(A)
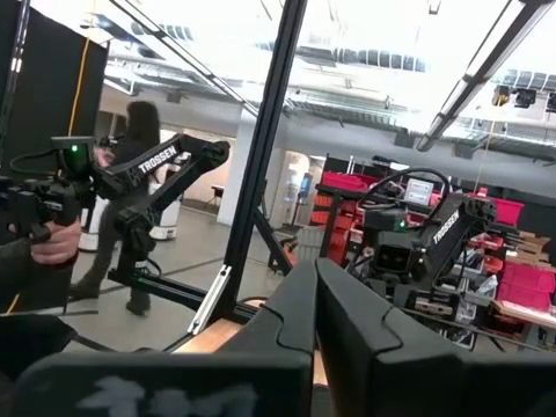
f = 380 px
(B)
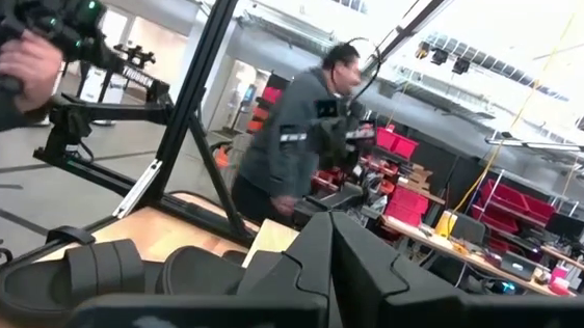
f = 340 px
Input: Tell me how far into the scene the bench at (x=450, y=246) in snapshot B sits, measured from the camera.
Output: Approximately 227 cm
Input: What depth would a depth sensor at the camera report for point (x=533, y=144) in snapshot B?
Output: Approximately 445 cm
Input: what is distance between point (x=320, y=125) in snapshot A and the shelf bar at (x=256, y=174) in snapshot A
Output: Approximately 411 cm
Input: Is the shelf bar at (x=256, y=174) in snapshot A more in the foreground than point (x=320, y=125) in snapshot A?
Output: Yes
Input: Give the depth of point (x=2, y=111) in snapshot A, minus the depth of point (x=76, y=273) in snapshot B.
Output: 143 cm
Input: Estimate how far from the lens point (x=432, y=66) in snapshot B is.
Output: Approximately 441 cm
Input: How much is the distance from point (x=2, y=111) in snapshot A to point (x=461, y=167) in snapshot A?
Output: Approximately 435 cm
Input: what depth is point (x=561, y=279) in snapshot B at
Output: Approximately 238 cm
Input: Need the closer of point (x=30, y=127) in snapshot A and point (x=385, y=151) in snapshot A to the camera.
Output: Point (x=30, y=127) in snapshot A
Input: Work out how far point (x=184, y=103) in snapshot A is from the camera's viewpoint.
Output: Approximately 485 cm
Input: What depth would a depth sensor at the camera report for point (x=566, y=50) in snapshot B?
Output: Approximately 342 cm
